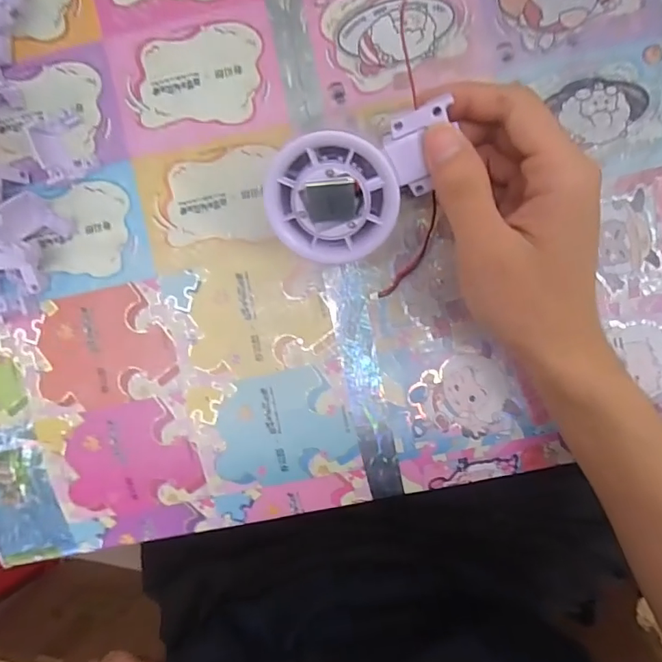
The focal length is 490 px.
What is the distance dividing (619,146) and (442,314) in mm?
130

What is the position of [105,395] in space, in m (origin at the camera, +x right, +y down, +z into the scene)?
(-0.130, 0.037, 0.283)

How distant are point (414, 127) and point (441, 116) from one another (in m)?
0.01

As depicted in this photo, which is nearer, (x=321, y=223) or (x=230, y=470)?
(x=321, y=223)

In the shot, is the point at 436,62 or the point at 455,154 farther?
the point at 436,62

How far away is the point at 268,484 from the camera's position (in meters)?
0.29

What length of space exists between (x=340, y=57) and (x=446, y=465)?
23.7cm

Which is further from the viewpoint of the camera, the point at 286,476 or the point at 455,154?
the point at 286,476

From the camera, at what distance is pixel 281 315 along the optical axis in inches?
10.92

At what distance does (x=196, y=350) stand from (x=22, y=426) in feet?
0.36

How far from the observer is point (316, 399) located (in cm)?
27.7

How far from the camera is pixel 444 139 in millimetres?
209

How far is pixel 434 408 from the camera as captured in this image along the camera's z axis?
0.904 ft

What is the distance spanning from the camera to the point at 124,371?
0.923ft

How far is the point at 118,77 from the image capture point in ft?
0.89

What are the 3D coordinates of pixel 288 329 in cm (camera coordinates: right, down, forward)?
(-2.4, -0.1, 27.7)

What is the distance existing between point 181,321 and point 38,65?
162mm

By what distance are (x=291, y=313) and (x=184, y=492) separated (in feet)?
0.41

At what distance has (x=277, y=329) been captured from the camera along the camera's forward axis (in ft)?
0.91

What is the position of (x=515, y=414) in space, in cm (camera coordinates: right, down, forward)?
(10.3, 4.7, 27.4)

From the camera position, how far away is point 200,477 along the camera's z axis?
11.29 inches
